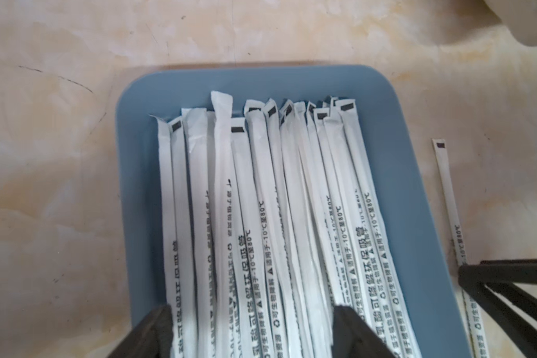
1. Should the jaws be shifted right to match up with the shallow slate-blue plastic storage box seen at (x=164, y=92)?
no
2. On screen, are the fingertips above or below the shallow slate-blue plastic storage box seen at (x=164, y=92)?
below
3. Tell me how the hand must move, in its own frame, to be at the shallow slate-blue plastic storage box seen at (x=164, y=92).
52 mm to the left; 56 mm up; 104 mm forward
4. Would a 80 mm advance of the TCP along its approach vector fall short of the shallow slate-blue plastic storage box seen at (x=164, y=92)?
yes
